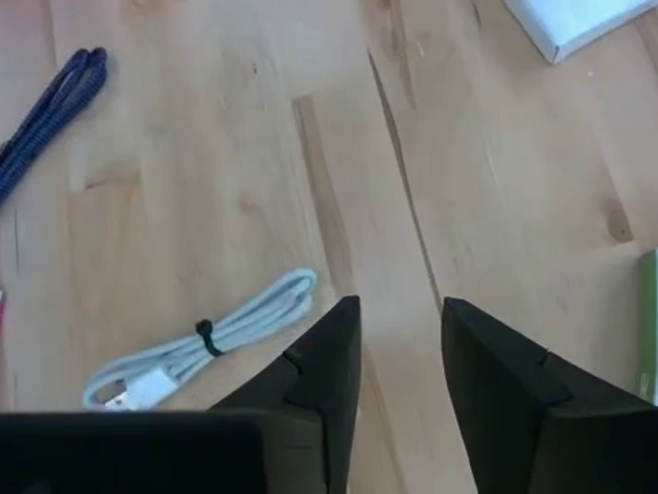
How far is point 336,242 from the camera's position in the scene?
0.687ft

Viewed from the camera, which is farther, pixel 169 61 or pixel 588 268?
pixel 169 61

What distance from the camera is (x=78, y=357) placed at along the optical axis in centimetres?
23.3

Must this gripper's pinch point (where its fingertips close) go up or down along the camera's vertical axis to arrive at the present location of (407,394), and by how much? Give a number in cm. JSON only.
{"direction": "down", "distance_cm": 4.5}

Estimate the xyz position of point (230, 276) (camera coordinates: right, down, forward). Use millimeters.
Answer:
(-46, 14, 220)

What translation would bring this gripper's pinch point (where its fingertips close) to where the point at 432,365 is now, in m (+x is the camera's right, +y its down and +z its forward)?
(0.025, 0.033, 0.081)

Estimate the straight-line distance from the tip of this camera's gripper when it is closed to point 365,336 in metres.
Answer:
0.093

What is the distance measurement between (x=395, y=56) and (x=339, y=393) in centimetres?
19.2

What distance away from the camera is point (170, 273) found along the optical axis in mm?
228

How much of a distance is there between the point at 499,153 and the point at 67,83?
232 millimetres

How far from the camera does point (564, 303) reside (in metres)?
0.179

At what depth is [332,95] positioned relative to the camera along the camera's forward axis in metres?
0.223

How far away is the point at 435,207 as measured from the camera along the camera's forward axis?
0.200 metres

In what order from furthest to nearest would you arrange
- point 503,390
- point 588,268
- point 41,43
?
point 41,43, point 588,268, point 503,390

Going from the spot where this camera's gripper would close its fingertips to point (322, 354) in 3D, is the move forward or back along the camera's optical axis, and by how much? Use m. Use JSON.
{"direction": "back", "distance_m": 0.033}

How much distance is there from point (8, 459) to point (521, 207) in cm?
19.2

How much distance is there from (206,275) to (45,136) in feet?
0.412

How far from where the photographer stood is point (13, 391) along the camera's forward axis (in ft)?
0.784

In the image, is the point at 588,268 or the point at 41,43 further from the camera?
the point at 41,43

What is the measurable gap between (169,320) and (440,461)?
0.141 meters

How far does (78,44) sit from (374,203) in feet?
0.664

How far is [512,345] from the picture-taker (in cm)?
7.7

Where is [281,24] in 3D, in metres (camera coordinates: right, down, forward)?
(-0.024, -0.118, 0.237)

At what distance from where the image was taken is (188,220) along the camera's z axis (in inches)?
9.10

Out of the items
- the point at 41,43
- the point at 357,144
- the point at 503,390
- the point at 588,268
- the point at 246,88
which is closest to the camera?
the point at 503,390

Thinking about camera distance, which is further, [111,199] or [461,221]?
[111,199]

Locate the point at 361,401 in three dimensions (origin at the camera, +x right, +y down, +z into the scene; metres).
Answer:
(0.014, 0.067, 0.194)
